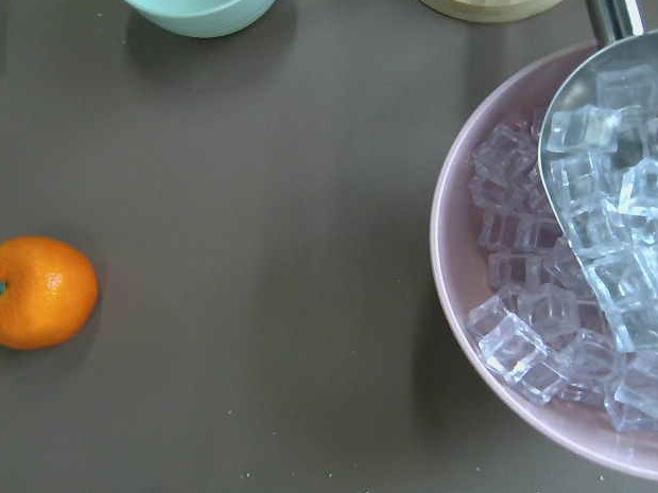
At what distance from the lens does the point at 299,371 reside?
1.042 feet

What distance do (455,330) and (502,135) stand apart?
11.3 cm

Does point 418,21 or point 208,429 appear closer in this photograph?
point 208,429

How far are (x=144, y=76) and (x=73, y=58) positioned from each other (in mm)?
65

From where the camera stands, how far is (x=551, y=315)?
250 mm

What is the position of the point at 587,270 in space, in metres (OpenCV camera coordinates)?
(0.120, 0.011, 0.226)

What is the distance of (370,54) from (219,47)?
0.384 feet

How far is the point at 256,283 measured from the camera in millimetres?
334

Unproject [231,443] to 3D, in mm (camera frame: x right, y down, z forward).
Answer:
(-62, 126, 313)

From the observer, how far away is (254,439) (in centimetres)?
31.2

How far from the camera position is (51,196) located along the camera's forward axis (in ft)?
1.21

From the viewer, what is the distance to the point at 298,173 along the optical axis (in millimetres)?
347

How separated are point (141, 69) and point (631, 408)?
0.39 m

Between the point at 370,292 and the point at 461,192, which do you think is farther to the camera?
the point at 370,292

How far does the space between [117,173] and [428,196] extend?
0.746 ft

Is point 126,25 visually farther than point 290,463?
Yes

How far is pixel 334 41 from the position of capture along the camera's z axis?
36.6 centimetres

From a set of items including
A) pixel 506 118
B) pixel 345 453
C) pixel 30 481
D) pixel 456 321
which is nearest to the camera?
pixel 456 321

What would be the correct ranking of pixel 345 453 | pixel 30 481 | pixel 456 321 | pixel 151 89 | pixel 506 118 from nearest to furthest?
pixel 456 321, pixel 506 118, pixel 345 453, pixel 30 481, pixel 151 89

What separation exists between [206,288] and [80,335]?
0.310 feet

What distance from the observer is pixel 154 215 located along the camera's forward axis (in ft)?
1.16

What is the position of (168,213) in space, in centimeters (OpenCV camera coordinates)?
(-11.5, -2.4, 35.3)

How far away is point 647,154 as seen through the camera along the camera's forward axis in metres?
0.23
